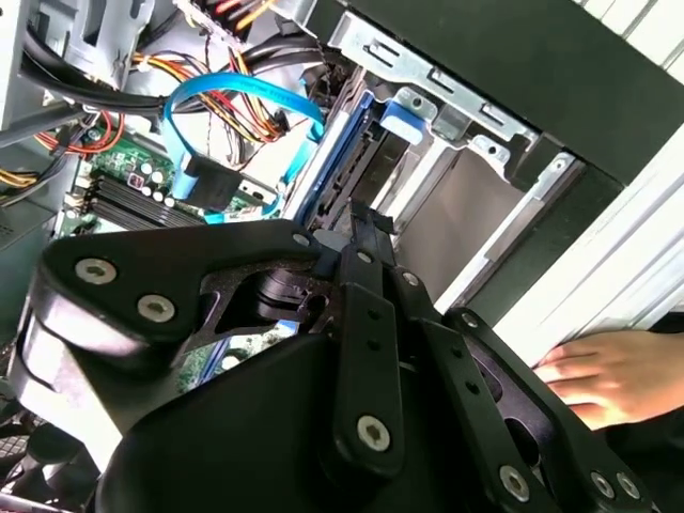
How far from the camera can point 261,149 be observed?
319 mm

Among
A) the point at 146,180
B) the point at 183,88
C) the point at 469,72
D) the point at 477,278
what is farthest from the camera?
the point at 146,180

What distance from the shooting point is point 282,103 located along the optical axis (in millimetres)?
206

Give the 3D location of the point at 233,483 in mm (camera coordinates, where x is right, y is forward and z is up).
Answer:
(-14, 54, -30)

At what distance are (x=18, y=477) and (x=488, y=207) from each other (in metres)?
0.383

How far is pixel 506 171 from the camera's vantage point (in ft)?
0.558

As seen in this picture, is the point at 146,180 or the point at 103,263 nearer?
the point at 103,263

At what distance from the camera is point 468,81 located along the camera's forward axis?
0.470ft

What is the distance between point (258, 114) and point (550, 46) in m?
0.165

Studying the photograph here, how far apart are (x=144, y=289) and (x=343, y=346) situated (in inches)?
1.43

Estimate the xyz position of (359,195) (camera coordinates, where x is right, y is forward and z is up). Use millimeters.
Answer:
(8, 183, 26)

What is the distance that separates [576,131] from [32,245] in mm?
384

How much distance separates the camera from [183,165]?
0.121 metres

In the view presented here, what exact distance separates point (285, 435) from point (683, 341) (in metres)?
0.481

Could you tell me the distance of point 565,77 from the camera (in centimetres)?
14.0

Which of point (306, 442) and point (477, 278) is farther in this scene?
point (477, 278)

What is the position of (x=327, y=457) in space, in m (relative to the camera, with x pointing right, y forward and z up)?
(-0.002, 0.061, -0.030)

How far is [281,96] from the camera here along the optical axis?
0.669ft

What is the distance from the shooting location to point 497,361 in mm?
107

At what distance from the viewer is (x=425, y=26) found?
0.133 metres

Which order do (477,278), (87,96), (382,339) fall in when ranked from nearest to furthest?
(382,339), (477,278), (87,96)

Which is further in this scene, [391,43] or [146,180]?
[146,180]
